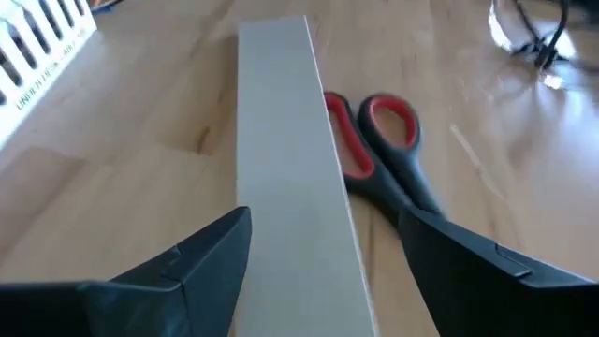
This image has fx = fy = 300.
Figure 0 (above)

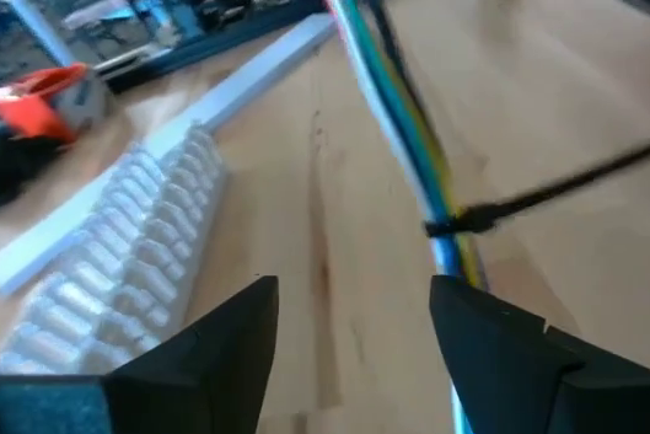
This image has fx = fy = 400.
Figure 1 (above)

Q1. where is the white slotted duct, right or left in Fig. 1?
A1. left

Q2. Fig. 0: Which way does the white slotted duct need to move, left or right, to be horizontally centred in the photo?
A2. right

